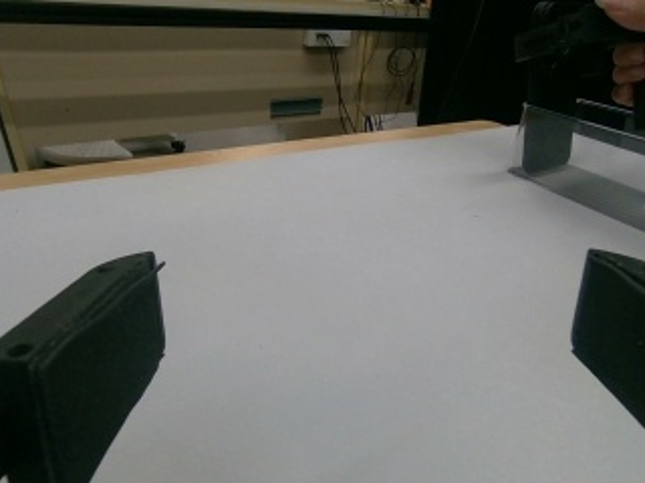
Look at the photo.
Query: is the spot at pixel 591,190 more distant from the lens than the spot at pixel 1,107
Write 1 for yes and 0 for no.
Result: 0
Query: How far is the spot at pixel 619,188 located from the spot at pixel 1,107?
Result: Approx. 140.3 centimeters.
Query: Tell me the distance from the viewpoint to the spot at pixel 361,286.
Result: Approx. 27.6 centimeters.
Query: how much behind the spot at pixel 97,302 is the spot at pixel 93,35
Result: Approx. 112.2 centimeters.
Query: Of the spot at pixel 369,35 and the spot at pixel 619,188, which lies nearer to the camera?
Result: The spot at pixel 619,188.
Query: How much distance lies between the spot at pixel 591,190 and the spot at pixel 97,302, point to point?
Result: Approx. 44.4 centimeters.
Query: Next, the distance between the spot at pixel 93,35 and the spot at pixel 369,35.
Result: Approx. 92.9 centimeters.
